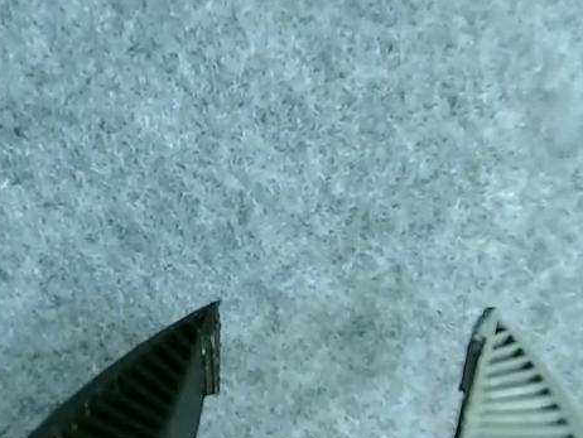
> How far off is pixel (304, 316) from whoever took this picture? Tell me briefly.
By my estimate, pixel (304, 316) is 13.2 cm from the camera.
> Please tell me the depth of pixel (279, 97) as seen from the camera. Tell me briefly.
Pixel (279, 97) appears at a camera distance of 12.0 cm.
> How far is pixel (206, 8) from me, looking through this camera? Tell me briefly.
The camera is separated from pixel (206, 8) by 11.5 cm.
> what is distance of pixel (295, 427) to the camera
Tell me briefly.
Measured from the camera, pixel (295, 427) is 13.8 cm away.
